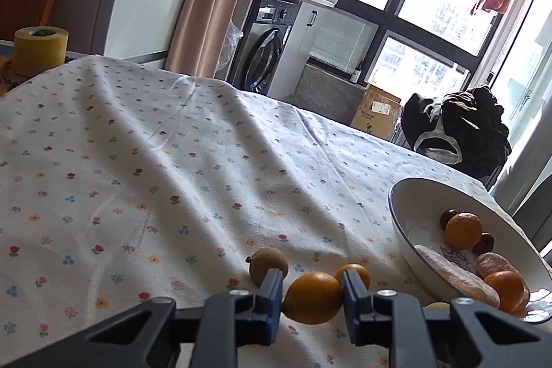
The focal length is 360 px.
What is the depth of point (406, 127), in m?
1.286
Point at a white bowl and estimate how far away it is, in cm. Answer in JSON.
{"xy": [418, 200], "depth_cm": 36.8}
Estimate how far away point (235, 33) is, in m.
1.361
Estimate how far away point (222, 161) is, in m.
0.328
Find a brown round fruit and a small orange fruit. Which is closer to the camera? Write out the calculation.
Brown round fruit: at (266, 258), depth ≈ 21.5 cm
Small orange fruit: at (314, 295), depth ≈ 13.4 cm
Comparison: 13.4 < 21.5
Closer: small orange fruit
